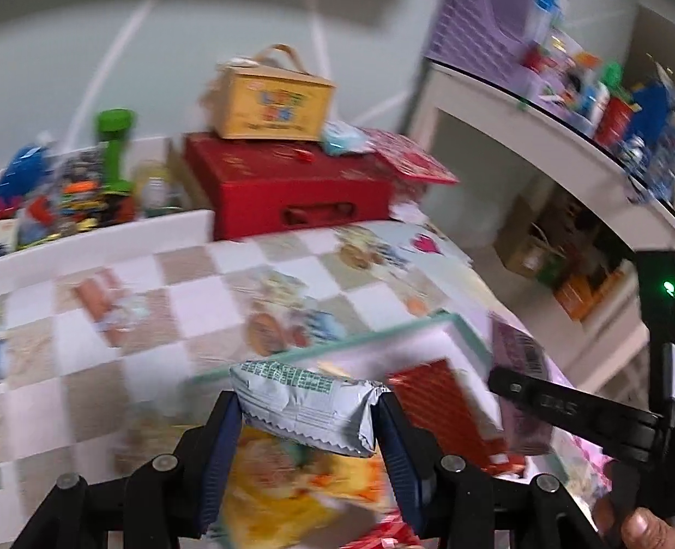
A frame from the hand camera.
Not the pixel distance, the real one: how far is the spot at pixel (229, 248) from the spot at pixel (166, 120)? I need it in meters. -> They're about 0.359 m apart.
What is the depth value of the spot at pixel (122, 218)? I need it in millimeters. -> Close to 412 mm.
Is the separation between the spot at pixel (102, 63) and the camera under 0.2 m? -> nope
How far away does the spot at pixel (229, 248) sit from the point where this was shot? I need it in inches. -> Roughly 15.0 in.
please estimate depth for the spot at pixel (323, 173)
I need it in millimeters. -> Maybe 549 mm.
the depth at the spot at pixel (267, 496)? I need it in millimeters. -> That's 159 mm.
